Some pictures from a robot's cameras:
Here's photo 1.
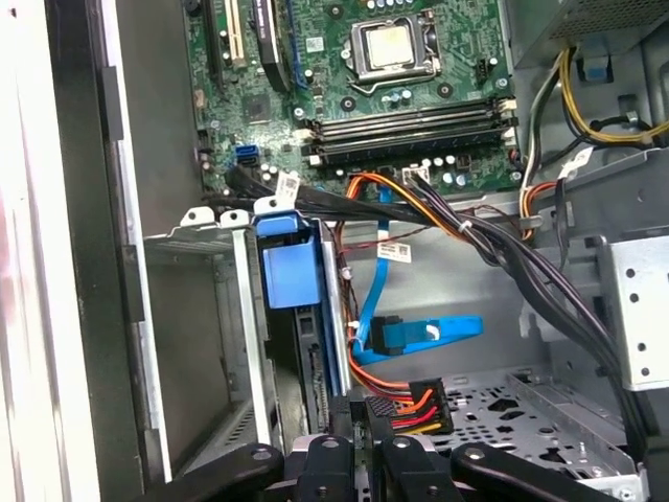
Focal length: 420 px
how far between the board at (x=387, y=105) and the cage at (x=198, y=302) 20.4 centimeters
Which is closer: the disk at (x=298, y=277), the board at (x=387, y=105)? the disk
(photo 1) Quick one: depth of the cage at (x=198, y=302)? 28.8 centimeters
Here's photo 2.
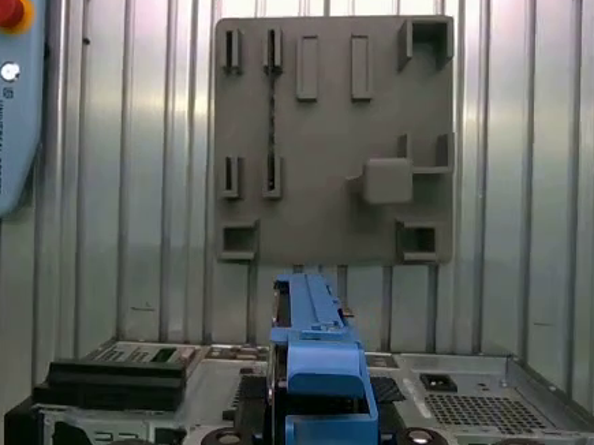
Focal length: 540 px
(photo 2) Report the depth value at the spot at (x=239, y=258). 47.5 centimeters
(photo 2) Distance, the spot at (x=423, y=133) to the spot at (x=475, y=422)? 23.8 centimeters
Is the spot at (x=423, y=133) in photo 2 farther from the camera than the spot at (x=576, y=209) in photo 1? yes
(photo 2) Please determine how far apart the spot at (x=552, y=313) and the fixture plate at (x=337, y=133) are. 24.4 centimeters
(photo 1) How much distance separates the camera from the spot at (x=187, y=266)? 27.9 centimeters
